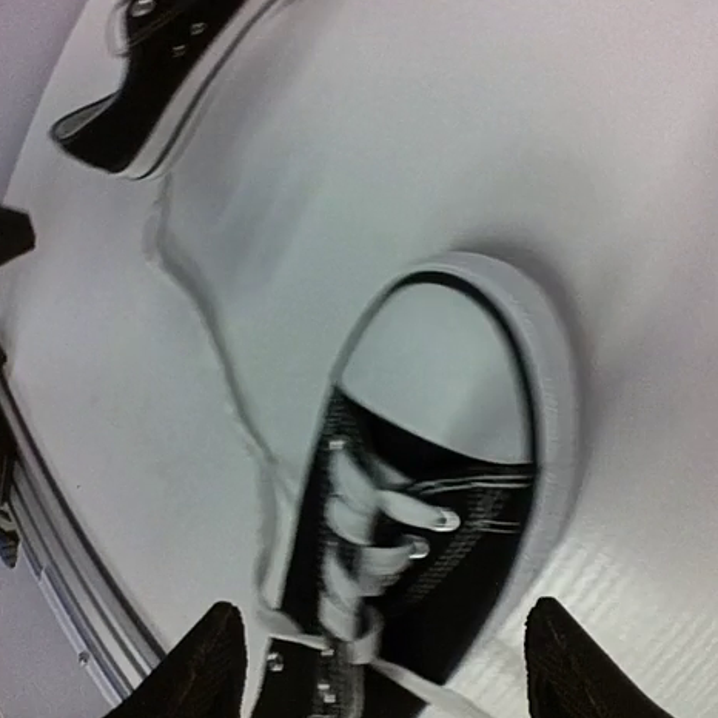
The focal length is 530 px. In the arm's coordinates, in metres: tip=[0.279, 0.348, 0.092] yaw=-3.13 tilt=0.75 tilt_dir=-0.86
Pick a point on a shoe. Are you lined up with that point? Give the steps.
Shoe: at (436, 501)
Where the gripper would land if lowered vertically: (507, 542)
Gap right in the picture ≈ -0.021 m
Gap up in the picture ≈ 0.012 m
Picture right, in the arm's axes = (cos(yaw), sin(yaw)) = (cos(-3.13), sin(-3.13)) = (-1.000, -0.012)
Picture up, in the arm's axes = (-sin(yaw), cos(yaw)) = (0.012, -1.000)
Move = gap right × picture right + gap up × picture up = -0.021 × (-1.000, -0.012) + 0.012 × (0.012, -1.000) = (0.021, -0.012) m
New position = tip + move = (0.279, 0.348) + (0.021, -0.012) = (0.300, 0.336) m
Distance to move = √(0.021² + (-0.012)²) = 0.024 m
Lined up (within 0.02 m)? 0.024 ≥ 0.02, so no
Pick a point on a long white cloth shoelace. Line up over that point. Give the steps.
Long white cloth shoelace: at (364, 498)
Where the gripper would land if lowered vertically: (507, 542)
Gap right in the picture ≈ -0.042 m
Gap up in the picture ≈ 0.013 m
Picture right, in the arm's axes = (cos(yaw), sin(yaw)) = (cos(-3.13), sin(-3.13)) = (-1.000, -0.012)
Picture up, in the arm's axes = (-sin(yaw), cos(yaw)) = (0.012, -1.000)
Move = gap right × picture right + gap up × picture up = -0.042 × (-1.000, -0.012) + 0.013 × (0.012, -1.000) = (0.042, -0.012) m
New position = tip + move = (0.279, 0.348) + (0.042, -0.012) = (0.321, 0.336) m
Distance to move = √(0.042² + (-0.012)²) = 0.044 m
Lined up to begin with (within 0.02 m)? 0.044 ≥ 0.02, so no
